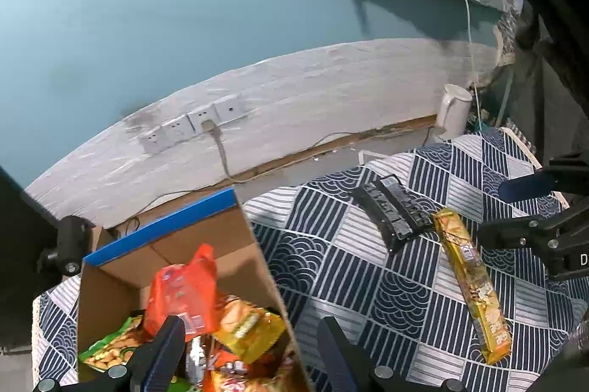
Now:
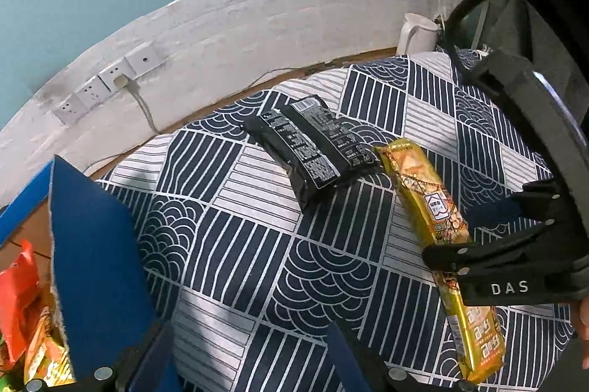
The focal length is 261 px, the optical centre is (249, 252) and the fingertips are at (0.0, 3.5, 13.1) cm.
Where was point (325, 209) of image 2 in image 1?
[400, 253]
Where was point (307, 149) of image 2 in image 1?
[393, 213]
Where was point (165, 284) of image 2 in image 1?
[294, 295]
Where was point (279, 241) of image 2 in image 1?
[375, 271]
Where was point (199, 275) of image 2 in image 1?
[325, 289]
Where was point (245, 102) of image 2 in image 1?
[347, 173]
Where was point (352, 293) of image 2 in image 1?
[417, 305]
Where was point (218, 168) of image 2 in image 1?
[333, 219]
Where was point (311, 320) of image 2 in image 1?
[395, 319]
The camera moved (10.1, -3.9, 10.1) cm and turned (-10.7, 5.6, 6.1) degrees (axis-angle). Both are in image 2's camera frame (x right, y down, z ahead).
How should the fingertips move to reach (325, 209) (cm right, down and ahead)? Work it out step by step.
Match in image 1: (400, 253)
Lens distortion: too large to triangulate
Estimated depth: about 21.1 cm
Right of the camera: about 6.4 cm
Down from the camera: about -3.6 cm
Offset = (right, down, depth) - fingertips = (6.4, -3.6, 21.1) - (0.0, 3.5, 13.1) = (6.4, -7.1, 8.0) cm
Between the fingers? no
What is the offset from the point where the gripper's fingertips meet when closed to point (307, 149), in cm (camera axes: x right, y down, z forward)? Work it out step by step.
Match in image 1: (393, 213)
Lens distortion: too large to triangulate
Estimated depth: about 19.8 cm
Right of the camera: about 4.8 cm
Down from the camera: about -8.5 cm
Offset = (right, down, depth) - fingertips = (4.8, -8.5, 19.8) - (0.0, 3.5, 13.1) = (4.8, -12.0, 6.7) cm
Between the fingers? no
